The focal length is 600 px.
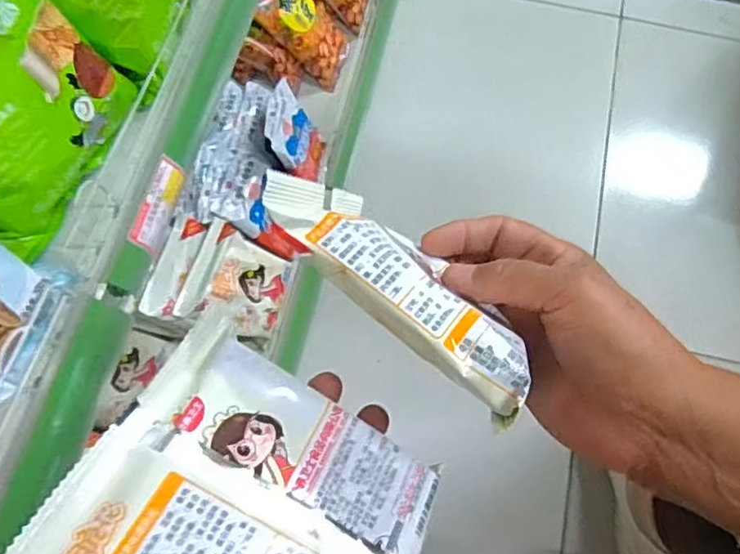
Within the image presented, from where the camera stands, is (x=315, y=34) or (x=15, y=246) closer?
(x=15, y=246)

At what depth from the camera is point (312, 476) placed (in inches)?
9.37

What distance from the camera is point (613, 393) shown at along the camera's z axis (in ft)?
0.756

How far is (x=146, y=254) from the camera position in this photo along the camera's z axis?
45.9cm

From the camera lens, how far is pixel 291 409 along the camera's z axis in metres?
0.247

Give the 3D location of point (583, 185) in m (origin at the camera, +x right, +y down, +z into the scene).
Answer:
(0.348, -0.150, 0.927)

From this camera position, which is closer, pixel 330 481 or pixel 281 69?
pixel 330 481

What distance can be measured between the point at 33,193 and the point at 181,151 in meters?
0.126

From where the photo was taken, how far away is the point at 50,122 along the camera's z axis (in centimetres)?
39.2

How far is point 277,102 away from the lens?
27.31 inches

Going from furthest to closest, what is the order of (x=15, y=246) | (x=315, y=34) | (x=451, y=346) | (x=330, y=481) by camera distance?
(x=315, y=34)
(x=15, y=246)
(x=330, y=481)
(x=451, y=346)

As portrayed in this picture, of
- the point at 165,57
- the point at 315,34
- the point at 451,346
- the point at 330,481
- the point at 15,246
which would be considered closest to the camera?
the point at 451,346

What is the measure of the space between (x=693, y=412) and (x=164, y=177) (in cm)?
39.6

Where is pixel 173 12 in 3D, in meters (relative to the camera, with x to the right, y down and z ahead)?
(-0.147, -0.202, 0.466)

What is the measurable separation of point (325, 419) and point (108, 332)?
0.826 feet

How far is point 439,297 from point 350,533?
97 millimetres

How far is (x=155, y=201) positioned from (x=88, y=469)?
28.3 cm

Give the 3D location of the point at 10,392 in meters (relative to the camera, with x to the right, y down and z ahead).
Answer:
(-0.213, 0.068, 0.390)

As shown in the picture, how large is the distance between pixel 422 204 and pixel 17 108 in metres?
0.677

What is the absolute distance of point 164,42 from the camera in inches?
18.12

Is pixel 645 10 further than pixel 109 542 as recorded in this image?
Yes

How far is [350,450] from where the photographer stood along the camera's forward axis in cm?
24.8

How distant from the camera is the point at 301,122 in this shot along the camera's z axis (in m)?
0.723
